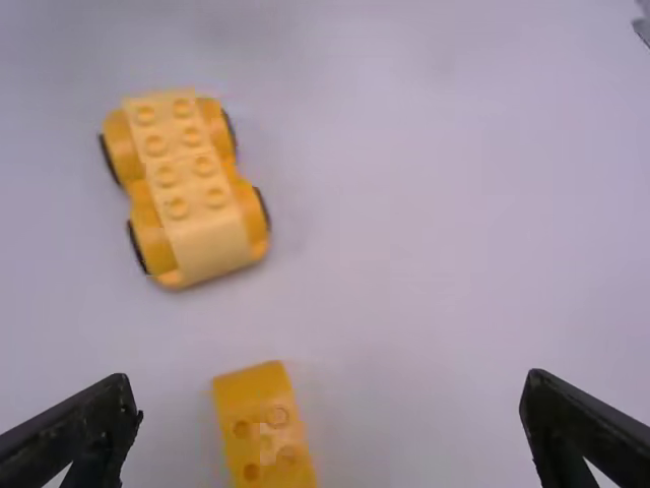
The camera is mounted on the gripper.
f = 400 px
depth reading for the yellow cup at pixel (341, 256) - Yellow cup not found
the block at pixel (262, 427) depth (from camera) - 15.6 cm
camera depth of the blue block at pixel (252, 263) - Not in the image
